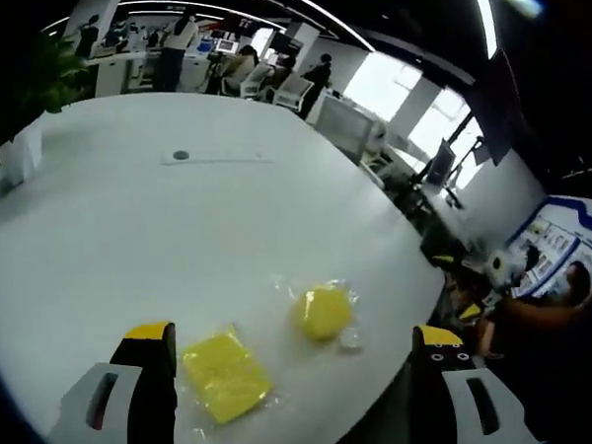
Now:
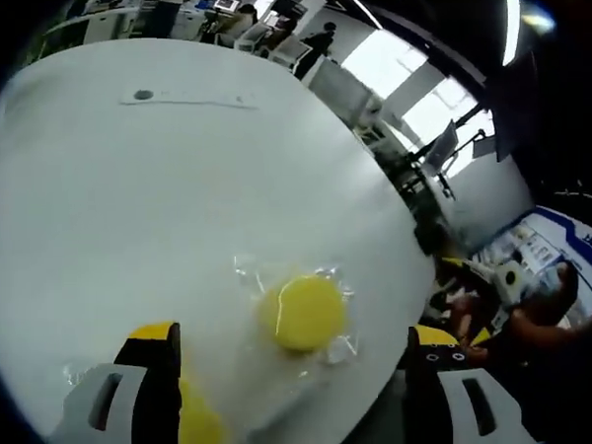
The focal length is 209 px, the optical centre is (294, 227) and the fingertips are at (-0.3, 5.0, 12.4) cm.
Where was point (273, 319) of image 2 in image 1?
[302, 312]
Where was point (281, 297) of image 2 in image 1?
[306, 297]
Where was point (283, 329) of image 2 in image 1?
[309, 318]
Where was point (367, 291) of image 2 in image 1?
[375, 302]
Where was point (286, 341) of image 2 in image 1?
[311, 328]
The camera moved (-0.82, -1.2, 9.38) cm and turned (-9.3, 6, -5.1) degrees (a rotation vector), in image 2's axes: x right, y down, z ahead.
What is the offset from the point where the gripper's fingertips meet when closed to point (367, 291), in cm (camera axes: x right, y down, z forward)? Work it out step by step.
In image 1: (375, 302)
Lens distortion: too large to triangulate
Estimated depth ≈ 30.4 cm
Right of the camera ≈ 11.5 cm
Down from the camera ≈ 10.0 cm
Offset = (right, down, depth) − fingertips = (11.5, 10.0, 30.4) − (-0.3, 5.0, 12.4) = (11.8, 5.0, 18.0) cm
Between the fingers? no
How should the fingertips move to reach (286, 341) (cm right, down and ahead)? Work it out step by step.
In image 1: (311, 328)
Lens distortion: significant, but it mostly cancels in the depth
With the camera's turn undone = (311, 328) rotated by (9.3, -6, 5.1) degrees = (282, 289)
Shift in y = 289 − 341 = -52 px
Pixels from centre = 289 − 227 = 62 px
Depth = (focal length × move down − pixels from centre × move ahead) / shift = (209 × (-1.2) − 62 × 9.38) / (-52) = (-250.8 − 581.56) / (-52) = -832.36 / (-52) = 16.0 cm
Right of the camera ≈ -0.7 cm
Down from the camera ≈ 9.7 cm
Offset = (right, down, depth) − fingertips = (-0.7, 9.7, 16.0) − (-0.3, 5.0, 12.4) = (-0.4, 4.7, 3.6) cm
Between the fingers? no
